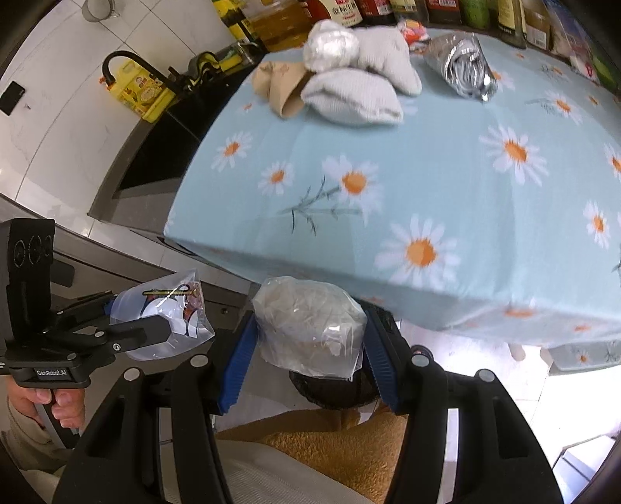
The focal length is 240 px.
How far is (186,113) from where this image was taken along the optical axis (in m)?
0.547

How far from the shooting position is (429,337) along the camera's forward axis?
834 mm

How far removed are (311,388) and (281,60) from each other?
2.185ft

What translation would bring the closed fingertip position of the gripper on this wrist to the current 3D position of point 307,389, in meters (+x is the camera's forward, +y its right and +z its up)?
(0.333, -0.001, -0.251)

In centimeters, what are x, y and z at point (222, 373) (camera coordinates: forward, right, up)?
(7.1, -2.9, -4.0)

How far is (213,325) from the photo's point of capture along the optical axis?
1.058m

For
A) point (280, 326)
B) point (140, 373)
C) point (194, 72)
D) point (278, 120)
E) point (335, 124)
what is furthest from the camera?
point (194, 72)

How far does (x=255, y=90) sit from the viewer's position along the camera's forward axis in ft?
0.788

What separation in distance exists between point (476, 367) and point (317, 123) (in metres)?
1.027

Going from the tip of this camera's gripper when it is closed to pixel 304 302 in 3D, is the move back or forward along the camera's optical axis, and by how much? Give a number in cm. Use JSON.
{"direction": "back", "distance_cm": 2.6}

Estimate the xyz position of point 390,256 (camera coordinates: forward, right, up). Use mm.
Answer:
(151, 54, 0)

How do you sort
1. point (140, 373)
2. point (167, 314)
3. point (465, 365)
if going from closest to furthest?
1. point (140, 373)
2. point (167, 314)
3. point (465, 365)

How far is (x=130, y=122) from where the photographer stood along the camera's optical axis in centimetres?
50.9

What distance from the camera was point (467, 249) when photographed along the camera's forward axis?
13.0cm

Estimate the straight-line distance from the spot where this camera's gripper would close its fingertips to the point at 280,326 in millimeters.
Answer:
31

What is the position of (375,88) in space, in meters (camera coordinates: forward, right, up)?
(0.152, 0.055, 0.136)

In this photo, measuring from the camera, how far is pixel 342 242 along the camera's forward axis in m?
0.168

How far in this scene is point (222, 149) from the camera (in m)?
0.276

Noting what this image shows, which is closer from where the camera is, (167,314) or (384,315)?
(384,315)

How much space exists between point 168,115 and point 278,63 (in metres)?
0.576

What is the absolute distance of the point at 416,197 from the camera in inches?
6.09

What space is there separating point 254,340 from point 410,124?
20.9 cm

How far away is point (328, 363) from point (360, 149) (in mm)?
170

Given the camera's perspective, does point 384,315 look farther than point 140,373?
Yes

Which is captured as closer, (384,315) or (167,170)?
(384,315)

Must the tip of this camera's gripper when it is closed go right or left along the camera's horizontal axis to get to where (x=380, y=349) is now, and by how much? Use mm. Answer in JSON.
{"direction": "right", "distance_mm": 28}

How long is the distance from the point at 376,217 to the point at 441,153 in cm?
8.0
